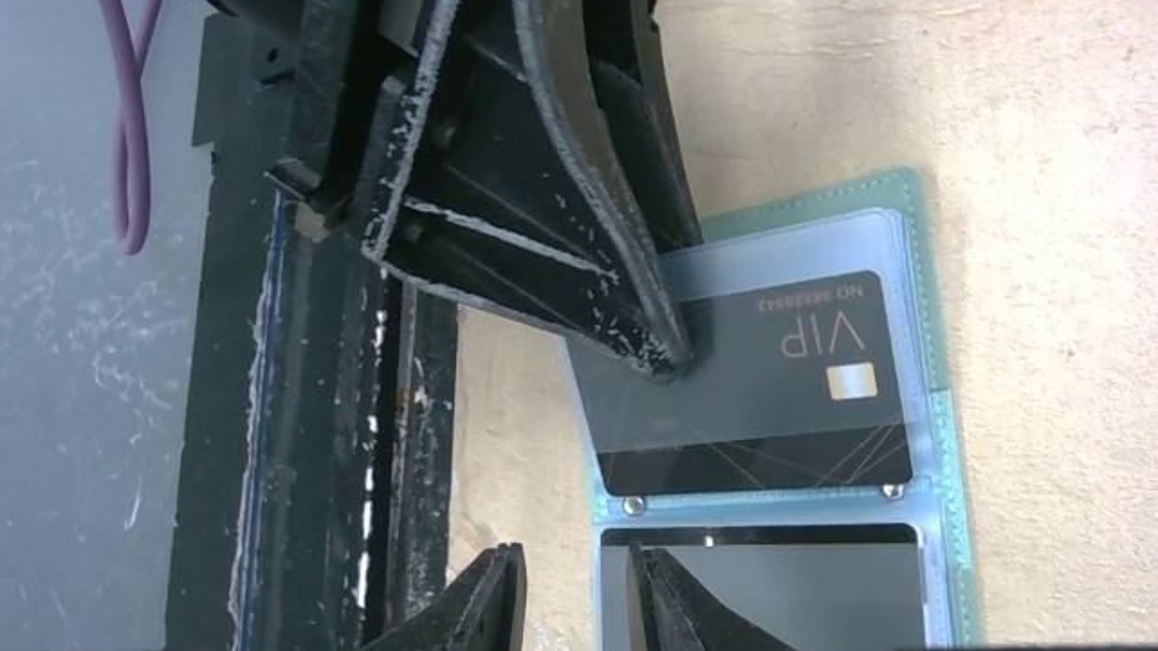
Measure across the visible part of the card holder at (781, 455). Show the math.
Actual size: about 10.4 cm
Edges: (590, 494), (959, 453)
Apparent size = sqrt((959 - 590)^2 + (494 - 453)^2) = 371 px
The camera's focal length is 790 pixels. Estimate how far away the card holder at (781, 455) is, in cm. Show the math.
Distance = focal length * actual size / apparent size = 790 * 10.4 / 371 = 22.1 cm
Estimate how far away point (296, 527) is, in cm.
30.2
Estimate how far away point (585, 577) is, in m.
0.241
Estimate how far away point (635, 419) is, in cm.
23.2
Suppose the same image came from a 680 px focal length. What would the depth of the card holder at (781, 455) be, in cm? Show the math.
Distance = focal length * actual size / apparent size = 680 * 10.4 / 371 = 19.1 cm
